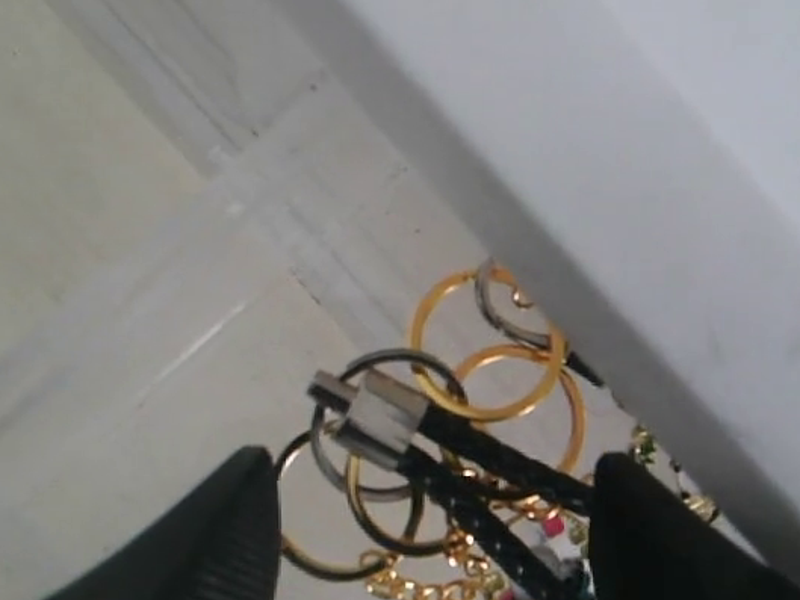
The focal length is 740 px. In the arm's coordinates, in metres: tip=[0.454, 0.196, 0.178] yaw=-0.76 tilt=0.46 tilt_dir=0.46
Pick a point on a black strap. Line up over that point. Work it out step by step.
Black strap: at (484, 457)
Spot straight below the gripper: (429, 491)
Offset right in the picture ~ 0.010 m
Offset up in the picture ~ 0.005 m
Picture right, in the arm's axes = (cos(yaw), sin(yaw)) = (cos(-0.76), sin(-0.76)) = (0.725, -0.689)
Picture up, in the arm's axes = (-sin(yaw), cos(yaw)) = (0.689, 0.725)
Move = offset right * picture right + offset up * picture up = 0.010 * (0.725, -0.689) + 0.005 * (0.689, 0.725) = (0.011, -0.003) m
Goal = tip + move = (0.454, 0.196) + (0.011, -0.003) = (0.465, 0.193) m
Distance to move = sqrt(0.011**2 + (-0.003)**2) = 0.011 m
Lined up to begin with (within 0.02 m)? 0.011 < 0.02, so yes
